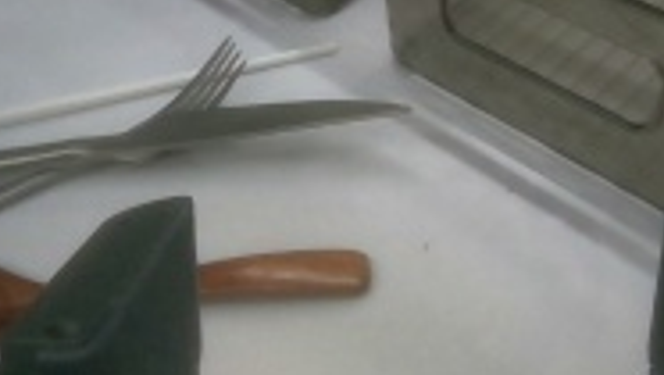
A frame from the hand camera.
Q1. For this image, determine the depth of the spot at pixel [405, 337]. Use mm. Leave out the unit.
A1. 239

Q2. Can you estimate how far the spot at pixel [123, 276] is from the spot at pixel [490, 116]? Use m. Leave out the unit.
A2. 0.231

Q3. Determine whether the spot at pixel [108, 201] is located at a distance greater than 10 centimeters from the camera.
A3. Yes.

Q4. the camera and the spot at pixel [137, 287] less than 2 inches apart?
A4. No.

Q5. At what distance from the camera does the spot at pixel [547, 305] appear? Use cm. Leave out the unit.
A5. 24.0

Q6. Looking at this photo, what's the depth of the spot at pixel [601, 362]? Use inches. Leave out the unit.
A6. 8.9

